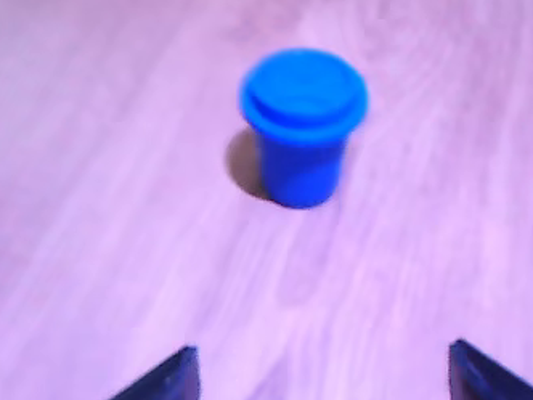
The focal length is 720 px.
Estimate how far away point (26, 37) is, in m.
0.278
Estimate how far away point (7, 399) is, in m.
0.183
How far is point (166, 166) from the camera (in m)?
0.237
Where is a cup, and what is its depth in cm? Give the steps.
Pixel: (304, 95)
Endpoints: (267, 192), (322, 51)
Apparent size = sqrt((322 - 267)**2 + (192 - 51)**2) = 151 px
True size ~ 4.6 cm
Distance = focal length * true size / apparent size = 720 * 4.6 / 151 = 21.9 cm
